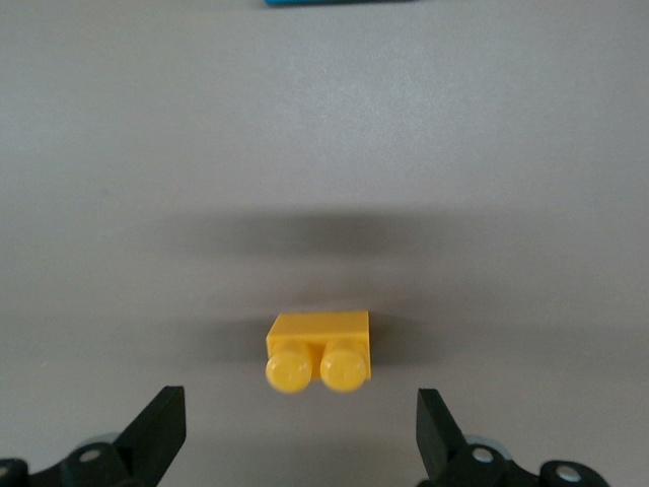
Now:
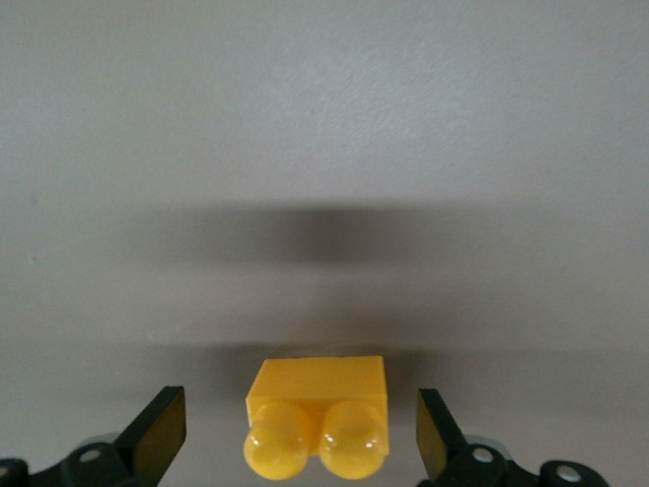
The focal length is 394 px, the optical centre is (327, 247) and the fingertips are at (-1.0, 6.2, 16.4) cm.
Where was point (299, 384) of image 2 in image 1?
[305, 328]
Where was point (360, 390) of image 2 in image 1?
[351, 332]
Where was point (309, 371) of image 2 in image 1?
[313, 321]
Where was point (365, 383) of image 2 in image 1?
[355, 327]
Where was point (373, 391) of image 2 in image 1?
[360, 332]
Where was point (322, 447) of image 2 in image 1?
[322, 370]
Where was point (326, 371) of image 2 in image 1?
[325, 321]
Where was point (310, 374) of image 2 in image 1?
[314, 323]
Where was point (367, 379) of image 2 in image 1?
[357, 325]
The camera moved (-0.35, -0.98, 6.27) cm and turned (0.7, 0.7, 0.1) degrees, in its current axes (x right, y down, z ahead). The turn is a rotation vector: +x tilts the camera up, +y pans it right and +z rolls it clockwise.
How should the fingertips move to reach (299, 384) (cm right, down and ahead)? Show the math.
Match in image 1: (305, 328)
Lens distortion: small
Corrected for the turn = (305, 328) rotated by (-0.7, -0.7, -0.1) degrees = (300, 333)
Disparity in y = 333 - 384 = -51 px
Pixels from centre = 333 - 247 = 86 px
Depth = (focal length × move down - pixels from centre × move ahead) / disparity = (394 × (-0.98) - 86 × 6.27) / (-51) = (-386.12 - 539.22) / (-51) = -925.34 / (-51) = 18.1 cm
Right of the camera = (x - centre x) × depth / focal length = (299 - 327) × 18.1 / 394 = -1.3 cm
Down from the camera = (y - centre y) × depth / focal length = (384 - 247) × 18.1 / 394 = 6.3 cm
From the fingertips = (right, down, depth) - fingertips = (-1.3, 6.3, 18.1) - (-1.0, 6.2, 16.4) = (-0.3, 0.1, 1.7) cm
Is that point where the fingertips would close? no
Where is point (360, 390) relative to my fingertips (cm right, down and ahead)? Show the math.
Match in image 1: (351, 332)
Lens distortion: small
Corrected for the turn = (351, 332) rotated by (-0.7, -0.7, -0.1) degrees = (346, 337)
Disparity in y = 337 - 390 = -53 px
Pixels from centre = 337 - 247 = 90 px
Depth = (focal length × move down - pixels from centre × move ahead) / disparity = (394 × (-0.98) - 90 × 6.27) / (-53) = (-386.12 - 564.3) / (-53) = -950.42 / (-53) = 17.9 cm
Right of the camera = (x - centre x) × depth / focal length = (360 - 327) × 17.9 / 394 = 1.5 cm
Down from the camera = (y - centre y) × depth / focal length = (390 - 247) × 17.9 / 394 = 6.5 cm
From the fingertips = (right, down, depth) - fingertips = (1.5, 6.5, 17.9) - (-1.0, 6.2, 16.4) = (2.5, 0.3, 1.5) cm
Is that point where the fingertips would close? maybe
